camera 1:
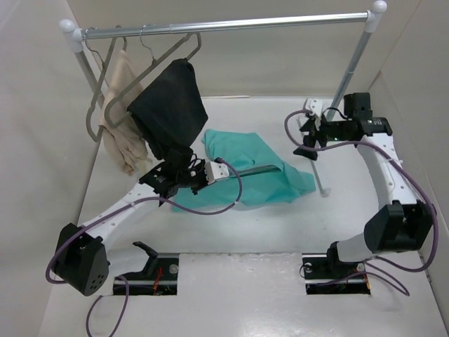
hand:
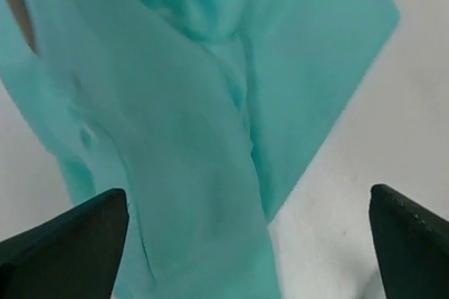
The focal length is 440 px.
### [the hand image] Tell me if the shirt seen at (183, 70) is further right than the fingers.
no

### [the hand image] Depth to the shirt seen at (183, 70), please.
around 37.0 centimeters

